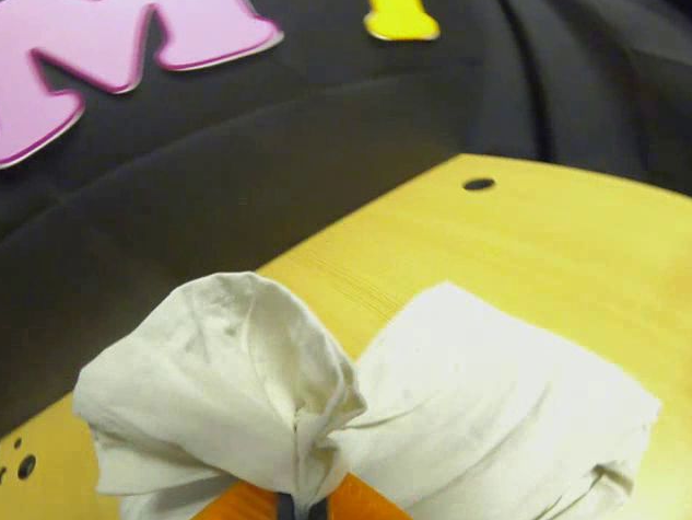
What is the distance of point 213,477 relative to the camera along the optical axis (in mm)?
103

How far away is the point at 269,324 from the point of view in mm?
150

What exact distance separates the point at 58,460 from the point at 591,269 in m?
0.670

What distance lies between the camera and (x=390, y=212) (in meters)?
0.512

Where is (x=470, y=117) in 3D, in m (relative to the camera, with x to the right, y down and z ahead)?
(0.224, -0.292, 0.552)

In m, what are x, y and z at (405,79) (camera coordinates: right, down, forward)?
(0.092, -0.301, 0.444)

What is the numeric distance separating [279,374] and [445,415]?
115mm

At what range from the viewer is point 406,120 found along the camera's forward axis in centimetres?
47.7

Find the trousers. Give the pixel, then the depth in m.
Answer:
(483, 412), 0.180 m

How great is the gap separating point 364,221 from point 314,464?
1.413 ft

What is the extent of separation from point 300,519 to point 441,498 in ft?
0.321

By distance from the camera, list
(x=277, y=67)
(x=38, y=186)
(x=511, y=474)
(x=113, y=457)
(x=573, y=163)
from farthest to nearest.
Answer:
(x=573, y=163) → (x=277, y=67) → (x=38, y=186) → (x=511, y=474) → (x=113, y=457)

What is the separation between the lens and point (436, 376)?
0.723 ft

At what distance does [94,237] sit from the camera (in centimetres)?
29.1

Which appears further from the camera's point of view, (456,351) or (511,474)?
(456,351)

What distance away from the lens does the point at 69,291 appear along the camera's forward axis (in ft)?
0.980

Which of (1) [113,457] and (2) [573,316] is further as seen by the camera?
(2) [573,316]

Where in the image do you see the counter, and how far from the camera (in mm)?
(594, 246), 333 mm

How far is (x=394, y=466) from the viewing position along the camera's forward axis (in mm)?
159
